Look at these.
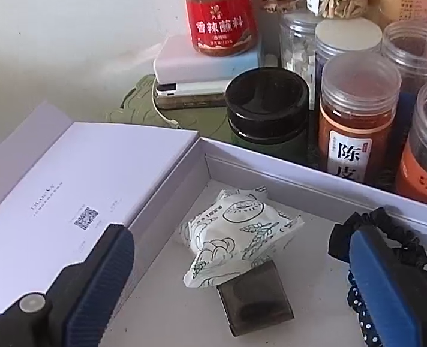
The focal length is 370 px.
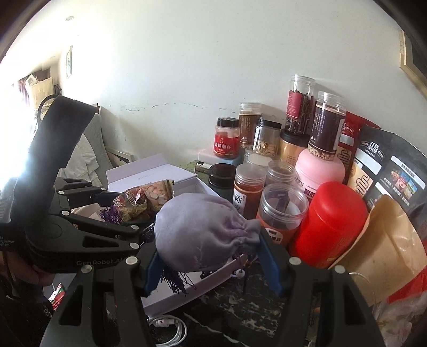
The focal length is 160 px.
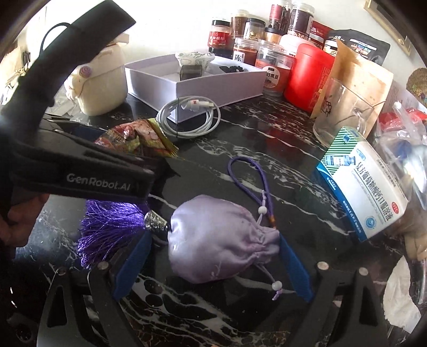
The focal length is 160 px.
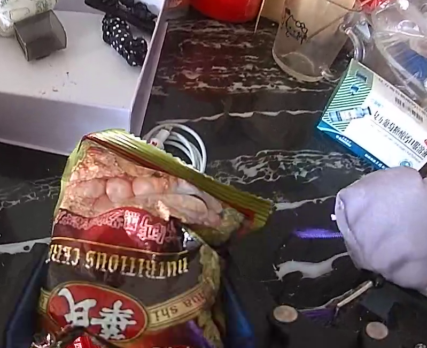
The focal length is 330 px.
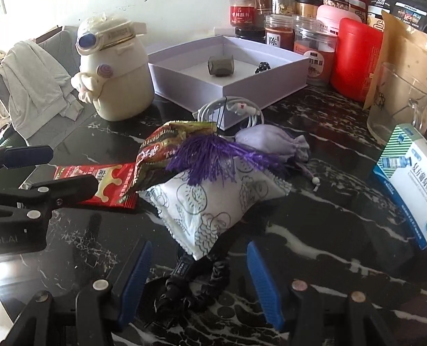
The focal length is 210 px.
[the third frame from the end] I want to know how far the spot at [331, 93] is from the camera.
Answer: 17.2cm.
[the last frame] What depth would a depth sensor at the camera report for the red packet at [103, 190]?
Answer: 19.8cm.
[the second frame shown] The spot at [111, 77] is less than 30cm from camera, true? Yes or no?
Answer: No.
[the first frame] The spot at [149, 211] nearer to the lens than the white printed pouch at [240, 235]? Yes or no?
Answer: No.
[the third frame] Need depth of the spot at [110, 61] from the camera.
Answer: 15.7cm.
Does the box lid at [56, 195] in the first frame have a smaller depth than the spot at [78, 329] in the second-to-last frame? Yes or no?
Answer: No.
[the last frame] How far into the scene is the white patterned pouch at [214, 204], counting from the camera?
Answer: 13.9cm.
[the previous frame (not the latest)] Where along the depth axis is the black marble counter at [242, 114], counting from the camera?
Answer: 35.4cm.
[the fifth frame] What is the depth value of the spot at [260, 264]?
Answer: 9.2cm.
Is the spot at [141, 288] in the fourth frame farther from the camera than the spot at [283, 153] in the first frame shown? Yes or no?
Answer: No.
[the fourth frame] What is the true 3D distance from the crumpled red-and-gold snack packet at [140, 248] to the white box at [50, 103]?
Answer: 18.1cm.
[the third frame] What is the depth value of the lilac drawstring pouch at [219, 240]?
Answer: 9.0cm.
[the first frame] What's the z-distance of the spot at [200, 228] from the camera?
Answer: 28.4cm.
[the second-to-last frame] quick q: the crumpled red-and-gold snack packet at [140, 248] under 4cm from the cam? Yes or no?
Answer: No.
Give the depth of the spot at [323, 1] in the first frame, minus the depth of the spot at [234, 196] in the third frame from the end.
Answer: 17.0cm.
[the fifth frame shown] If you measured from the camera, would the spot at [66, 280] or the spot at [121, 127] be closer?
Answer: The spot at [66, 280].
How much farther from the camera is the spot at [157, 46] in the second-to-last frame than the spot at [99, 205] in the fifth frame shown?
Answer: 15.6cm.
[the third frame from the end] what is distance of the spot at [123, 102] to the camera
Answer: 24.9cm.
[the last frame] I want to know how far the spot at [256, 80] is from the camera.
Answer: 25.4cm.
